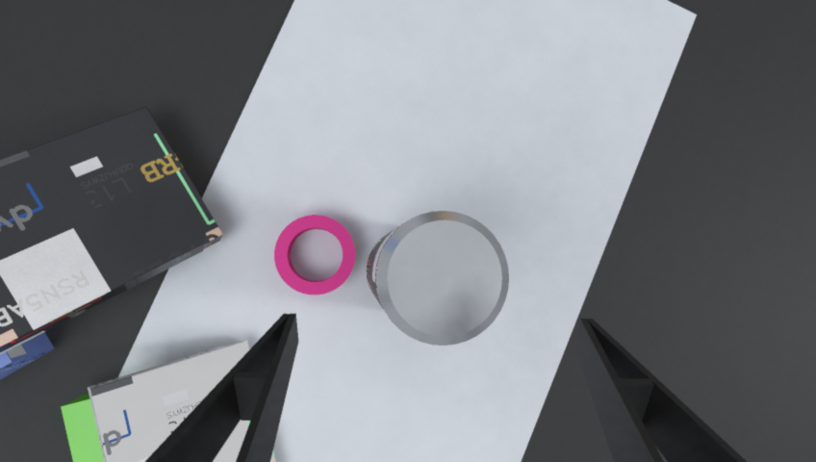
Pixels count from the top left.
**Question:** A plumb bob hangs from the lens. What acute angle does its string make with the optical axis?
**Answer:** 7°

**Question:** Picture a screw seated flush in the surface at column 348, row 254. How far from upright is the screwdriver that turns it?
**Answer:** 0°

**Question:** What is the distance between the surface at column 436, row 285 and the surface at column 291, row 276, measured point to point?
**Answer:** 5.2 inches

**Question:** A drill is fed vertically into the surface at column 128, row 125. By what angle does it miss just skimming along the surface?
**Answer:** 70°

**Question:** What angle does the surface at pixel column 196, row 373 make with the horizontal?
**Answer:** 30°

